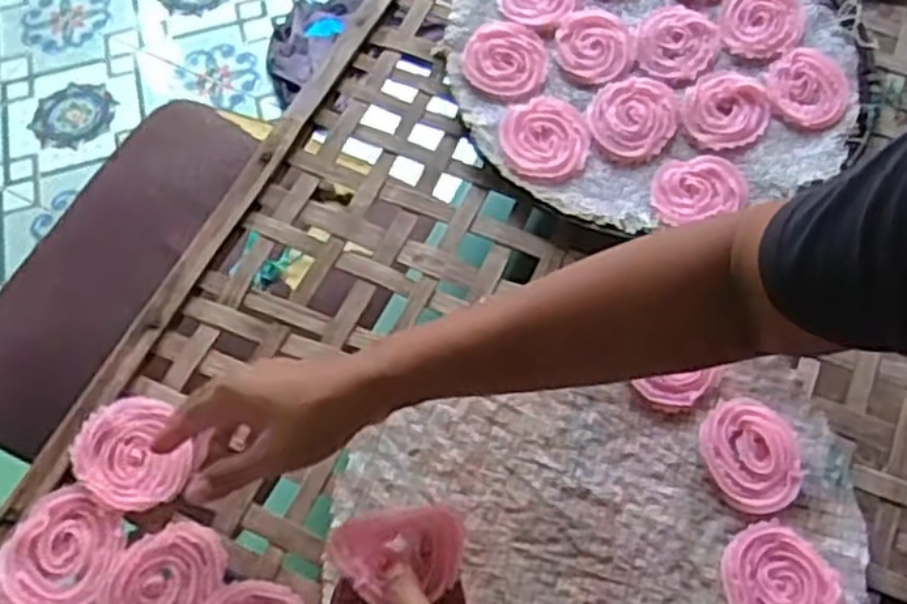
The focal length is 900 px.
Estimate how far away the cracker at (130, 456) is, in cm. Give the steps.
Endpoints: (69, 447), (199, 447)
Real size ≈ 9.1 cm
Apparent size = 199 - 69 = 130 px
Distance from the camera = focal length · real size / apparent size = 900 · 9.1 / 130 = 63.0 cm
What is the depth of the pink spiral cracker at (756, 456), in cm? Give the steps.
Endpoints: (751, 399), (751, 515)
Real size ≈ 8.4 cm
Apparent size = 515 - 399 = 116 px
Distance from the camera = focal length · real size / apparent size = 900 · 8.4 / 116 = 65.2 cm
